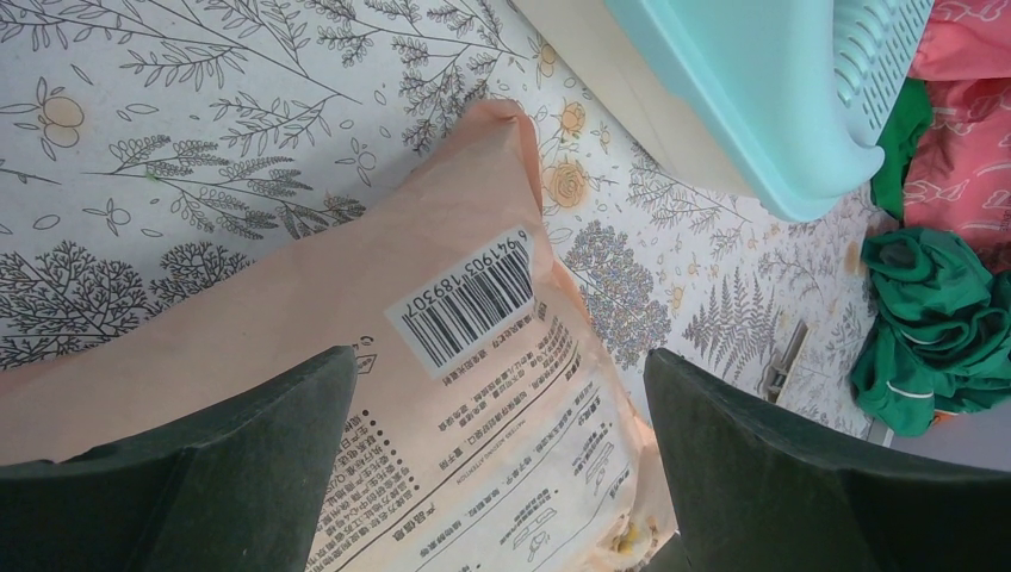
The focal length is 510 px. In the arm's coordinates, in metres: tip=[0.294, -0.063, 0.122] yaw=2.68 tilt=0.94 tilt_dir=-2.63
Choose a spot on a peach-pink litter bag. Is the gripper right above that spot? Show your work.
Peach-pink litter bag: at (500, 471)
Spot straight below the gripper: (418, 327)
Error right in the picture ≈ 0.028 m
Error up in the picture ≈ -0.062 m
Picture right, in the arm's axes = (cos(yaw), sin(yaw)) = (cos(2.68), sin(2.68)) = (-0.895, 0.445)
Picture up, in the arm's axes = (-sin(yaw), cos(yaw)) = (-0.445, -0.895)
Move = error right * picture right + error up * picture up = 0.028 * (-0.895, 0.445) + (-0.062) * (-0.445, -0.895) = (0.003, 0.068) m
Goal = tip + move = (0.294, -0.063) + (0.003, 0.068) = (0.297, 0.005) m
Distance to move = sqrt(0.003^2 + 0.068^2) = 0.068 m
Lined up (within 0.02 m)? 0.068 >= 0.02, so no
